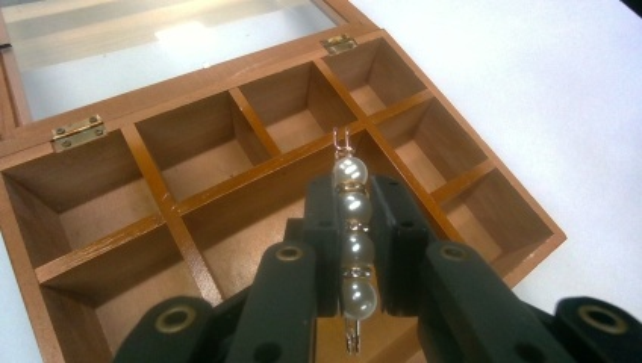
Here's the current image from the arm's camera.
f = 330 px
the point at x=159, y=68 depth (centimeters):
26
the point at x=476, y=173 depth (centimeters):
21
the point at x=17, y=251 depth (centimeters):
15
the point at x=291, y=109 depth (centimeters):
26
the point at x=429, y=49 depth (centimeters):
33
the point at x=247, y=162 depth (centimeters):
24
